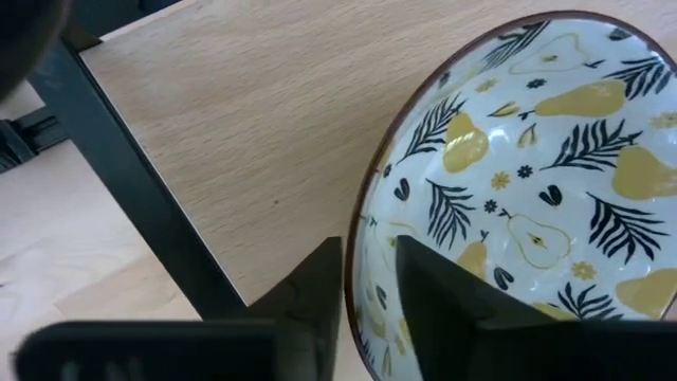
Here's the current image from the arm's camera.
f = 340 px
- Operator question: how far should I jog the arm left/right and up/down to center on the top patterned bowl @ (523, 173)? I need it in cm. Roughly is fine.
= right: 6 / up: 2
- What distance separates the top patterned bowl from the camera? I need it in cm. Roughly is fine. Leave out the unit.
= 13
